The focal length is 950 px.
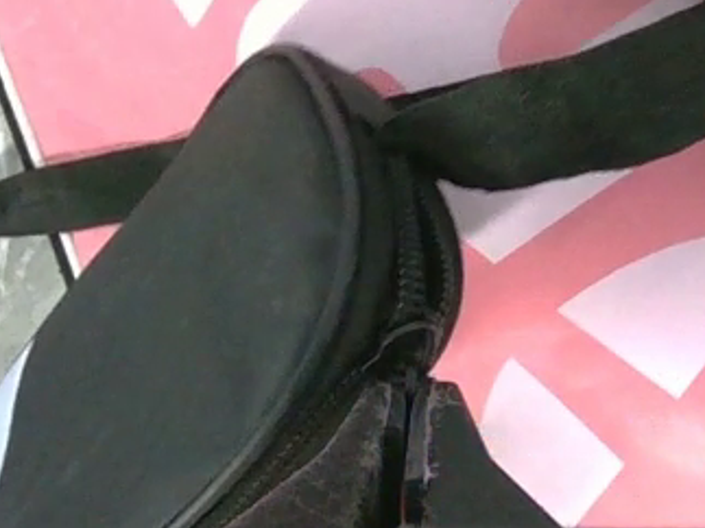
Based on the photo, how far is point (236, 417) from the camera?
176mm

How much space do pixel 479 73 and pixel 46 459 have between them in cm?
12.1

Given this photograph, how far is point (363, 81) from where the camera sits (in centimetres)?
20.0

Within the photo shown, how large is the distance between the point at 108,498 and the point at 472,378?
7.8 centimetres

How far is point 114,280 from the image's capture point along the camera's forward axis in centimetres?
20.5

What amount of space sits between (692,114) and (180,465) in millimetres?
116

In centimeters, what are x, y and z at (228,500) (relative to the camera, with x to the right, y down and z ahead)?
(-2.2, 4.3, 17.3)

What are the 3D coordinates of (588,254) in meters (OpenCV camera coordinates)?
(0.048, -0.002, 0.187)

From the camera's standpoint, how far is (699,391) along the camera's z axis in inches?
7.05

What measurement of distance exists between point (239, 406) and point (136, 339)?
33 mm

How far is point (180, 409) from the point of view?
0.605 feet

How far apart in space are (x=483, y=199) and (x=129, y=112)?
98 millimetres

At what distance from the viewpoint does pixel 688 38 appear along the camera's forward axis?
6.40 inches

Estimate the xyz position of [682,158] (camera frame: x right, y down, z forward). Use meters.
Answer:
(0.065, -0.021, 0.180)

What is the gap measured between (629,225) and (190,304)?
0.287 feet

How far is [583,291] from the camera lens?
18.8 cm

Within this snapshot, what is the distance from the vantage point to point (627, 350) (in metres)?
0.185

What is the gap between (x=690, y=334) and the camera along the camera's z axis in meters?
0.179
